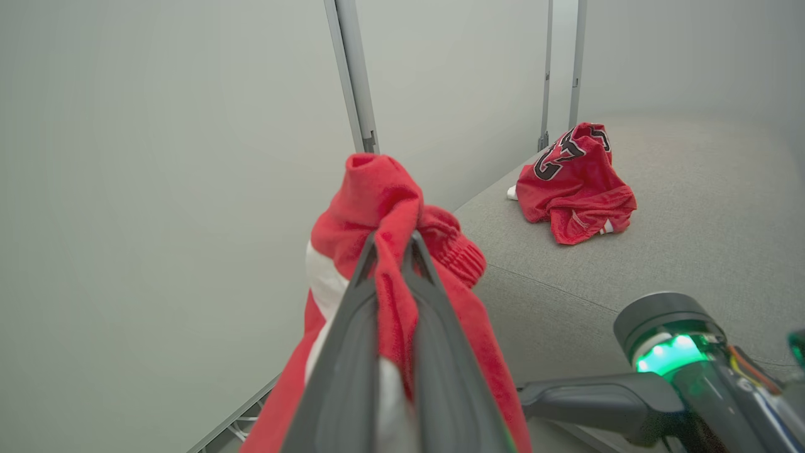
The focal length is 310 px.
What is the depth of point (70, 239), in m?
0.382
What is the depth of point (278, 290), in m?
0.626
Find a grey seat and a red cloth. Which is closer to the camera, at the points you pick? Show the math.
Grey seat: pixel (711, 244), depth ~ 39.6 cm
Red cloth: pixel (574, 192), depth ~ 48.2 cm
Compare the depths: 39.6 < 48.2
Closer to the camera: grey seat
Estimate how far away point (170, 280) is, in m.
0.479
